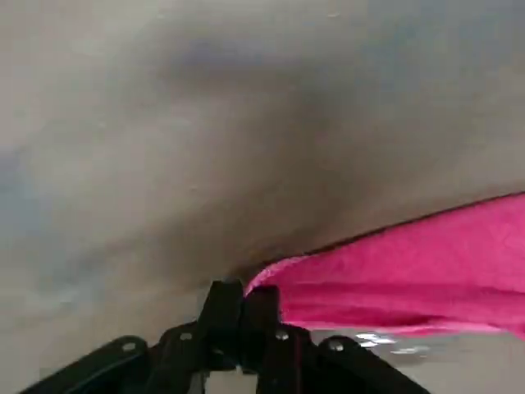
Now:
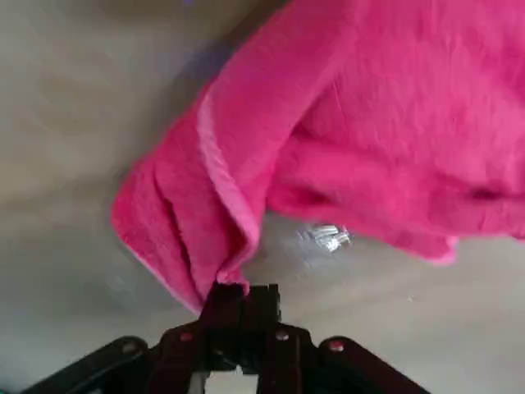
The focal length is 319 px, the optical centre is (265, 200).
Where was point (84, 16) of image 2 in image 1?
[174, 280]
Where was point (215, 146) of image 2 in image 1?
hidden
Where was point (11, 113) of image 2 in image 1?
[136, 328]
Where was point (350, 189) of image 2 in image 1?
hidden
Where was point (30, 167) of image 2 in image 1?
hidden
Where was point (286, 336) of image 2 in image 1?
on the gripper
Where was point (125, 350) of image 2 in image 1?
on the gripper
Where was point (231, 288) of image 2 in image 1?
on the gripper
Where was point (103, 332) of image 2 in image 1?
out of view
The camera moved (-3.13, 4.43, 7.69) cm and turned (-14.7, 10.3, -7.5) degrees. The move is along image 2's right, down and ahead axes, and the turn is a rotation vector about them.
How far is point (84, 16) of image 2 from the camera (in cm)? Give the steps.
Match in image 1: (174, 280)
Lens distortion: small
Corrected for the turn = (174, 280) rotated by (14.7, -10.3, 7.5) degrees = (106, 182)
Disparity in y = 182 - 16 = 166 px
Pixels from centre = 182 - 200 = -18 px
Depth = (focal length × move down - pixels from centre × move ahead) / disparity = (319 × 4.43 - (-18) × 7.69) / 166 = (1413.17 - (-138.42)) / 166 = 1551.59 / 166 = 9.3 cm
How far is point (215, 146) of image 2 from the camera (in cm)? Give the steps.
Match in image 1: hidden, so can't triangulate
Estimated depth ≈ 12.1 cm
